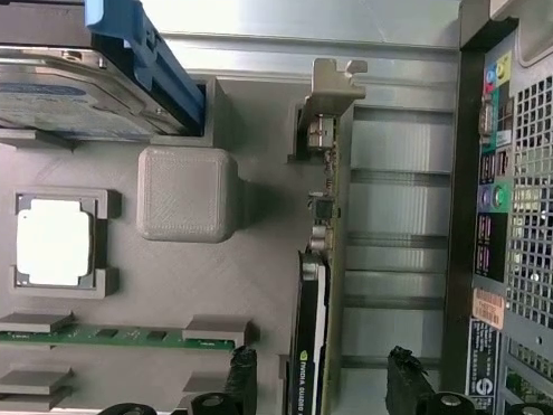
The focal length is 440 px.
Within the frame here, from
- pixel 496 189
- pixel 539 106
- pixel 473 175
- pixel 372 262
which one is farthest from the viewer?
pixel 372 262

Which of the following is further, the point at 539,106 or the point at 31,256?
the point at 31,256

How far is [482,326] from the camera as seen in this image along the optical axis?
255 millimetres

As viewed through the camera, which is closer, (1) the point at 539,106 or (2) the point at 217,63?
(1) the point at 539,106

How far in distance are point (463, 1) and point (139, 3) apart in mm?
211

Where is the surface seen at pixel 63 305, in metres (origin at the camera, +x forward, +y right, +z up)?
(0.276, -0.132, -0.061)

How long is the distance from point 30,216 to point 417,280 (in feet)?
0.78

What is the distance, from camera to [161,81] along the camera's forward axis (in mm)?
172

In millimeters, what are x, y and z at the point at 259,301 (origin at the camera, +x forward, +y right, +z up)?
(275, -10, -59)

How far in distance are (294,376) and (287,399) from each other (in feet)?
0.10

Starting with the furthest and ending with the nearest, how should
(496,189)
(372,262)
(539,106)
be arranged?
1. (372,262)
2. (496,189)
3. (539,106)

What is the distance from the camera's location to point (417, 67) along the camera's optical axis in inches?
10.94

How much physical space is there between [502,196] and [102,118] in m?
0.20

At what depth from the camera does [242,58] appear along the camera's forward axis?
11.15 inches

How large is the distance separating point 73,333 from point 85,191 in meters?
0.08

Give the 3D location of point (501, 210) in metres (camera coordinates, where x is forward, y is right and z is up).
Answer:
(0.229, 0.121, -0.002)

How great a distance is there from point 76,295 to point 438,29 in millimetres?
277

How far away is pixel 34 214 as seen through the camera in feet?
0.87

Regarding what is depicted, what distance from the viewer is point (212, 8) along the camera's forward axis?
0.933ft

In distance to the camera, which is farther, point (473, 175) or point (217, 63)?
point (217, 63)

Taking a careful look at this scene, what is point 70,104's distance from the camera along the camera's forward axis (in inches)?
7.25

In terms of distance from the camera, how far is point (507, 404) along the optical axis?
0.803 ft

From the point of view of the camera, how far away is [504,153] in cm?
22.8
